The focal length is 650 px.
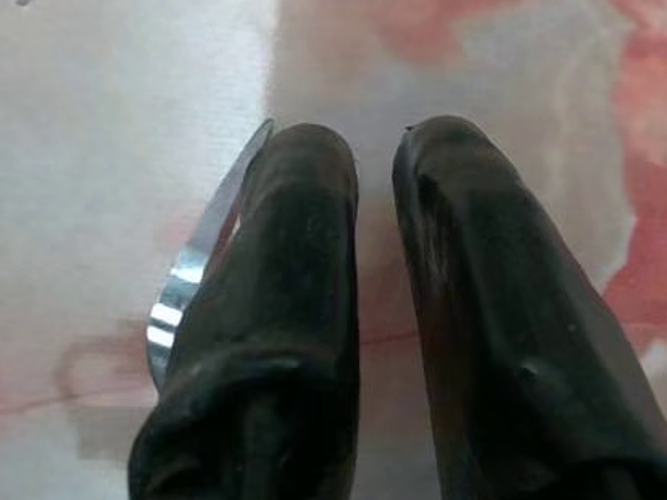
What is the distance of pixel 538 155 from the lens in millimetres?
135

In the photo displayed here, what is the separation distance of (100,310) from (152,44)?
0.171ft

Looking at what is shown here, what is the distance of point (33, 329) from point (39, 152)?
0.032 m

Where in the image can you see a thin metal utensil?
[190,287]

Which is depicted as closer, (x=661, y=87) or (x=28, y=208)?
(x=28, y=208)

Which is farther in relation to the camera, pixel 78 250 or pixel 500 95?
pixel 500 95

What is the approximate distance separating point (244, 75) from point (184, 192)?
2.7 cm

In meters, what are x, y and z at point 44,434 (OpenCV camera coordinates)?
(-0.047, 0.030, 0.109)

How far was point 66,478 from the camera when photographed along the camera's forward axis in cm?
10.8

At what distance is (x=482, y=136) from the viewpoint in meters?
0.121

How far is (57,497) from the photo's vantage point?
10.8cm

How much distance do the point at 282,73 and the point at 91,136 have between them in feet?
0.125

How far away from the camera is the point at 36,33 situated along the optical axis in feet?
0.408

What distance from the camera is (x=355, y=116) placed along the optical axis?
13.0 cm

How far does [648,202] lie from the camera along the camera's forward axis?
0.137 meters

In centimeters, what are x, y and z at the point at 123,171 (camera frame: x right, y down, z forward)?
(-3.8, -1.4, 12.0)

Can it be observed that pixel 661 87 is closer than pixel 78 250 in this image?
No

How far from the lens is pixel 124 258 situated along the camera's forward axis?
0.382ft
